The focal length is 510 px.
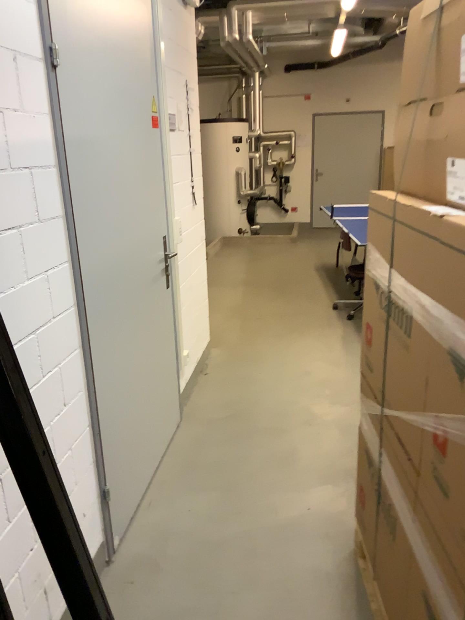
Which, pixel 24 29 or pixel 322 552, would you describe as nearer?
pixel 24 29

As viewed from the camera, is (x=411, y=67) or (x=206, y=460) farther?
(x=206, y=460)

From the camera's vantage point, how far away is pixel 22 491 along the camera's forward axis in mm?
1114

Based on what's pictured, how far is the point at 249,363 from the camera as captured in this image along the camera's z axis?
3709 mm

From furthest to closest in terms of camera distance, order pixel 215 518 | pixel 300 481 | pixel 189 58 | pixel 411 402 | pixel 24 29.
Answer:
pixel 189 58 > pixel 300 481 > pixel 215 518 > pixel 24 29 > pixel 411 402

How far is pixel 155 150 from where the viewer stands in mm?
2406

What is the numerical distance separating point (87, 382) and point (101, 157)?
2.61ft

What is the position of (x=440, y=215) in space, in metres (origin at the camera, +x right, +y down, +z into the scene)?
(0.44, -0.19, 1.09)

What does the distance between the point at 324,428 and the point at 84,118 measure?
1996 millimetres

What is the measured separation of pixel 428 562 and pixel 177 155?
7.30 ft

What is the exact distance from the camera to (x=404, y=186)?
1389 millimetres

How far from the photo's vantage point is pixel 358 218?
4.75m

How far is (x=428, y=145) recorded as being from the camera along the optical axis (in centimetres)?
129

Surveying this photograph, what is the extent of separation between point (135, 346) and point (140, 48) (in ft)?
4.22

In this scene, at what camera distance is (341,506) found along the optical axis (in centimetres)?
223

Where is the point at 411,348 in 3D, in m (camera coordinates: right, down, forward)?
(0.45, 0.11, 1.28)

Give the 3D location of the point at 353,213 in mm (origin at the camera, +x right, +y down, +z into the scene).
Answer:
(1135, -837, 4773)

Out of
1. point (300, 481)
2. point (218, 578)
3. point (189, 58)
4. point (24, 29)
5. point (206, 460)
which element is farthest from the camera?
point (189, 58)

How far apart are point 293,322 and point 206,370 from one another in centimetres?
118

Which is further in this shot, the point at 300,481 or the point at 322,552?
the point at 300,481

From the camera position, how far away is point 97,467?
1.80 metres

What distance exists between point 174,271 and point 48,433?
4.38 feet

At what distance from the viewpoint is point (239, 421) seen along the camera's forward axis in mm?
2949
